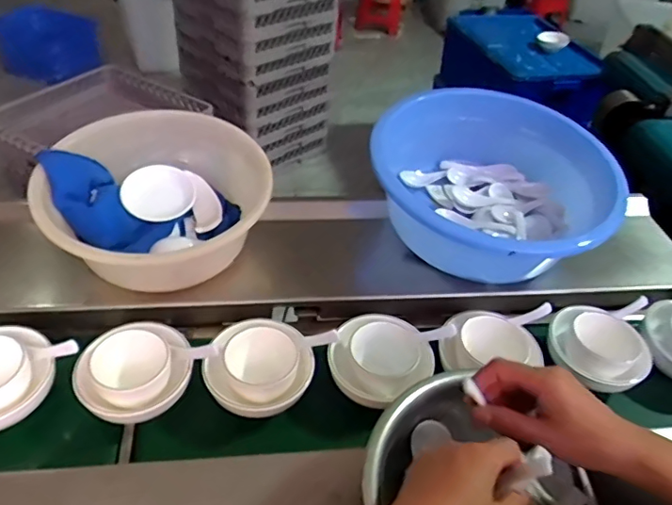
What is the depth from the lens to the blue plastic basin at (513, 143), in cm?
73.0
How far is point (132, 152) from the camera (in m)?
0.608
